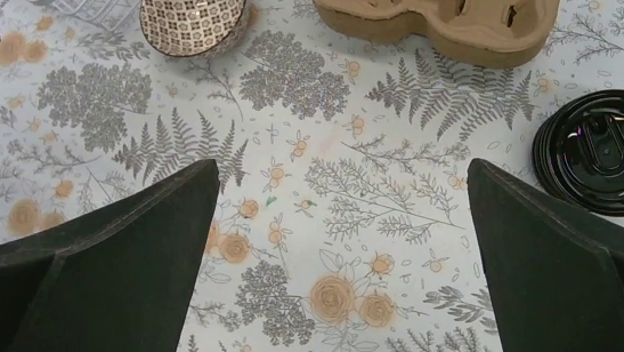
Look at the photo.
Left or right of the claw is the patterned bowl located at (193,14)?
Left
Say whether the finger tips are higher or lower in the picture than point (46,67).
Lower
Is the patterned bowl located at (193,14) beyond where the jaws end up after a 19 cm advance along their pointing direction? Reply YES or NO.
YES
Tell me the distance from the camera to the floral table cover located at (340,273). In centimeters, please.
40.7 cm
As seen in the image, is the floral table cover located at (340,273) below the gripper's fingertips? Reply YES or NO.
YES
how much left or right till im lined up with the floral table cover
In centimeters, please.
Left: 0.3 cm
